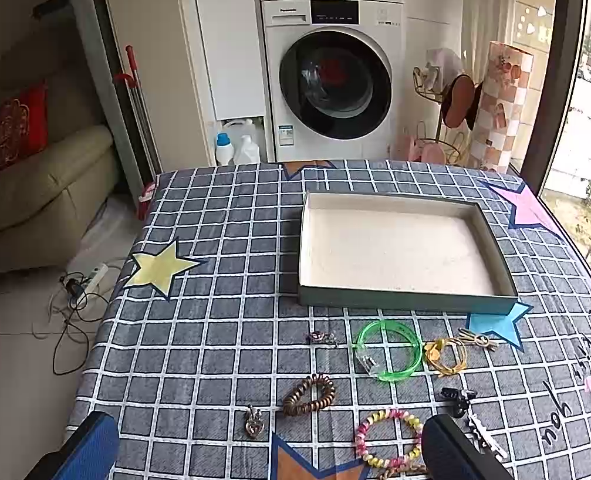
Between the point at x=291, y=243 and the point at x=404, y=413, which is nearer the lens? The point at x=404, y=413.
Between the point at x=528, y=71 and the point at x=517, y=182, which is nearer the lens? The point at x=517, y=182.
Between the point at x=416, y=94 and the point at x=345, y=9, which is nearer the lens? The point at x=345, y=9.
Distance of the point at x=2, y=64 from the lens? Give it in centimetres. Approx. 125.6 centimetres.
